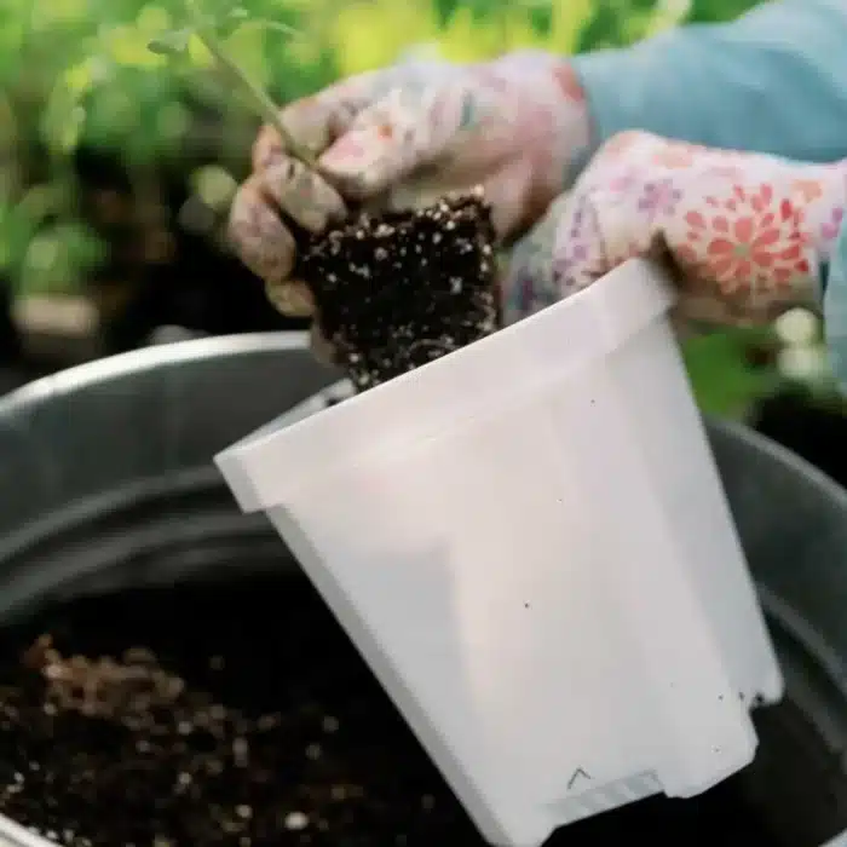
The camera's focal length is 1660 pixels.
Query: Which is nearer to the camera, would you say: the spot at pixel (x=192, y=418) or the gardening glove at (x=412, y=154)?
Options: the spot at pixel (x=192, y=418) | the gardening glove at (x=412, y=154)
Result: the gardening glove at (x=412, y=154)
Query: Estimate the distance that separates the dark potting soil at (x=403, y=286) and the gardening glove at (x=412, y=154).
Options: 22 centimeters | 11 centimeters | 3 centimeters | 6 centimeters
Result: 6 centimeters
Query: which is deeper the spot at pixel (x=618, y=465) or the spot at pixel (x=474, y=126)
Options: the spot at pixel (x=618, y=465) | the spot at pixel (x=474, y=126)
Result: the spot at pixel (x=474, y=126)
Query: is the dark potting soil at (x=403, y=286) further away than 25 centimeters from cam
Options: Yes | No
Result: Yes
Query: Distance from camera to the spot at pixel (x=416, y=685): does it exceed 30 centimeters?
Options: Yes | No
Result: Yes
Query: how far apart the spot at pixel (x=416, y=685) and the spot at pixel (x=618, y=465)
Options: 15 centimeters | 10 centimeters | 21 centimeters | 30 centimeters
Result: 10 centimeters
